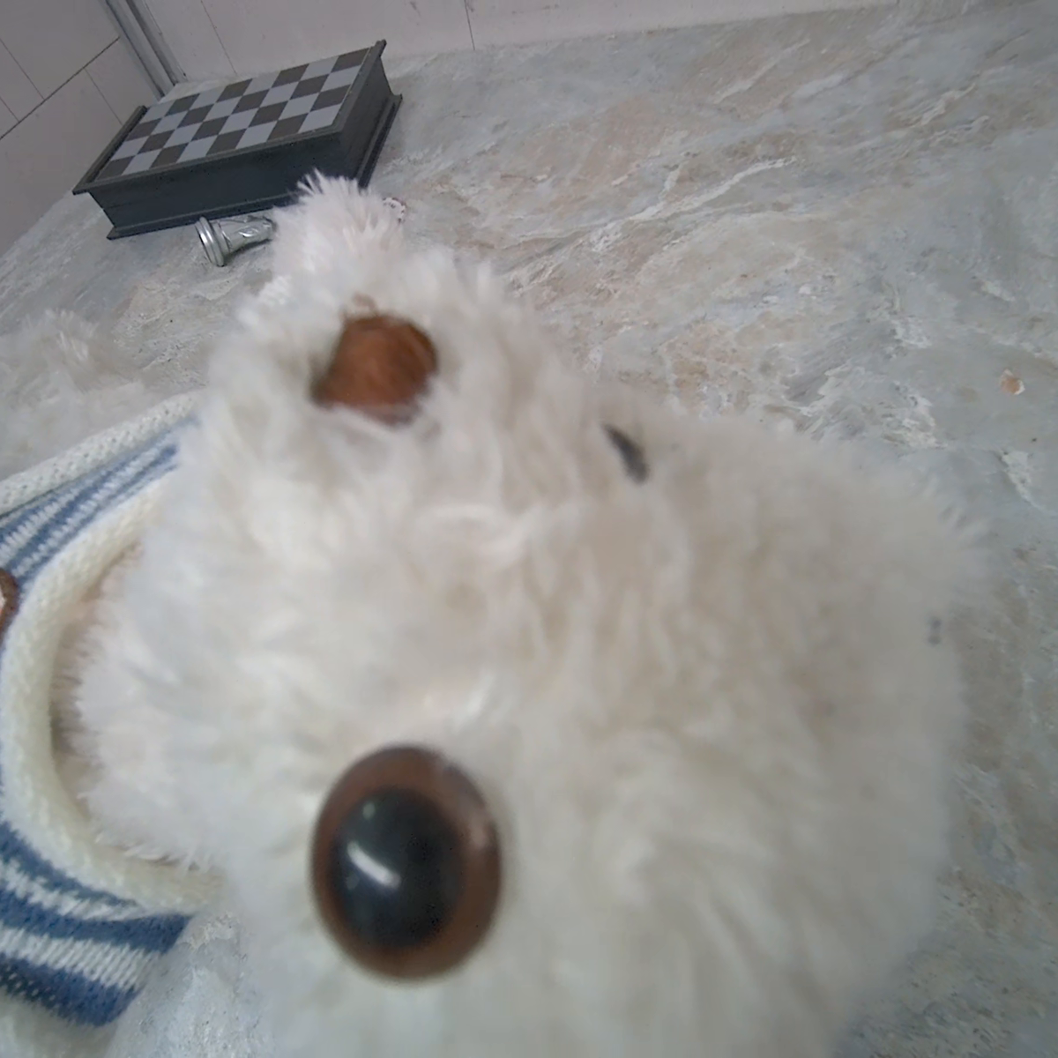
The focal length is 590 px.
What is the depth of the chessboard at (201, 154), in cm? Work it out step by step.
Actual size ≈ 26.6 cm
Opposite edges: (77, 185), (398, 106)
Apparent size = √((398 − 77)² + (185 − 106)²) = 331 px
Distance = focal length × actual size ÷ apparent size = 590 × 26.6 ÷ 331 = 47.4 cm
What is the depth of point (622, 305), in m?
0.311
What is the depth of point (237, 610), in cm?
7.0
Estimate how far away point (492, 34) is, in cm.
52.4
